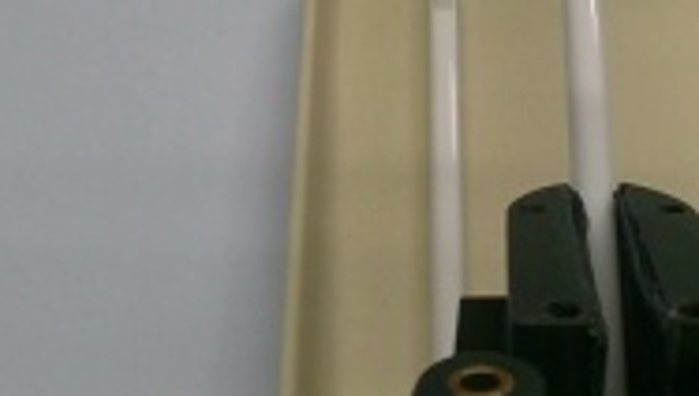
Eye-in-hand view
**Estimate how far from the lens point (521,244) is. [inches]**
3.5 inches.

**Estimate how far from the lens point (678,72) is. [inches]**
8.0 inches.

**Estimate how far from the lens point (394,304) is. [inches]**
6.2 inches.

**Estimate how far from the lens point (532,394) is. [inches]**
2.6 inches.

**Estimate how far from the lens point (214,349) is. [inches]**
6.2 inches.

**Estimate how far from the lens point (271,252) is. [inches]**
6.7 inches.

